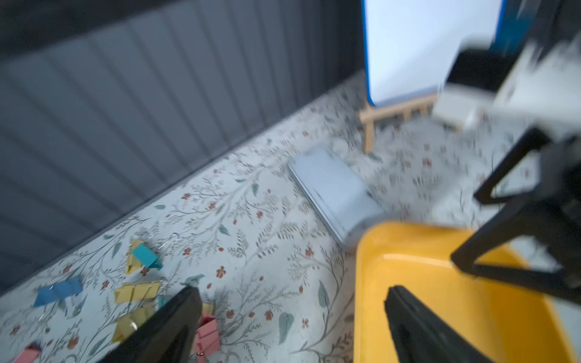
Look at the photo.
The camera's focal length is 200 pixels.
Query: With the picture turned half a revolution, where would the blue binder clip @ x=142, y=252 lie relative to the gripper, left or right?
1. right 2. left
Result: 1
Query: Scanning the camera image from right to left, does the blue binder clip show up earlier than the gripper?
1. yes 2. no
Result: 2
